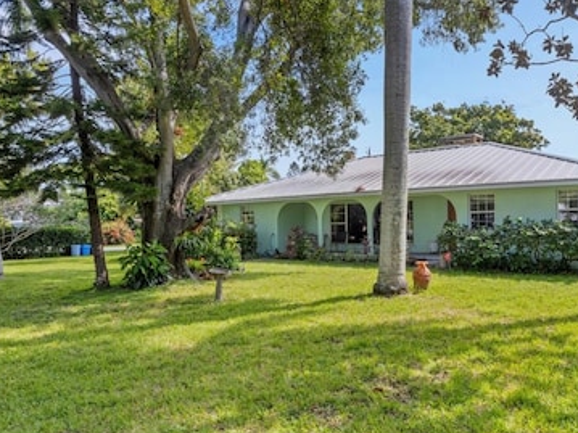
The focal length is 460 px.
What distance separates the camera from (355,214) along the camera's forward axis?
21.1 meters

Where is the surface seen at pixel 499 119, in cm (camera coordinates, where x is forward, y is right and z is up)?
(3674, 1801, 825)

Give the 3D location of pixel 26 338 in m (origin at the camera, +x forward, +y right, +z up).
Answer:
(7.82, -3.94, -1.90)

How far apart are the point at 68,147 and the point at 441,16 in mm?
9650

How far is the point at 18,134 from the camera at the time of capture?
37.5ft

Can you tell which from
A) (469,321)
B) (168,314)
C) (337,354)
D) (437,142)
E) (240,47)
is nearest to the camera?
(337,354)

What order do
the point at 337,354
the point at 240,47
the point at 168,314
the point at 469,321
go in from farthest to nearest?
the point at 240,47 → the point at 168,314 → the point at 469,321 → the point at 337,354

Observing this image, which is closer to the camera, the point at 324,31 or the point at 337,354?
the point at 337,354

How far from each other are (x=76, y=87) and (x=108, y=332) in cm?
669

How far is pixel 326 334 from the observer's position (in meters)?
6.83

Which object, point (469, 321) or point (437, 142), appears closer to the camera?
point (469, 321)

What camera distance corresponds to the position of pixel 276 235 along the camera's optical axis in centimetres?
2112

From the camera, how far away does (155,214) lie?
12692 mm

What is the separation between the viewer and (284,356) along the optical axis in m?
5.89

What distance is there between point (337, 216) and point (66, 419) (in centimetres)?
1719

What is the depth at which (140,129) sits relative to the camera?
1328cm

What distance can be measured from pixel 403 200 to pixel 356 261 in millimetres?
8108

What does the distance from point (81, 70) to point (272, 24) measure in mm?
4570

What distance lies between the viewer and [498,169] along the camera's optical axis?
589 inches

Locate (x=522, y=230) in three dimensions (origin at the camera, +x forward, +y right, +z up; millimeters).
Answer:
(12411, 6831, -417)

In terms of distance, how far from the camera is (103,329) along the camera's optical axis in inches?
321

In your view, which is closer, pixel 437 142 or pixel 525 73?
pixel 525 73

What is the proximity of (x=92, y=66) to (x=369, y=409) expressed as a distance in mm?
10535
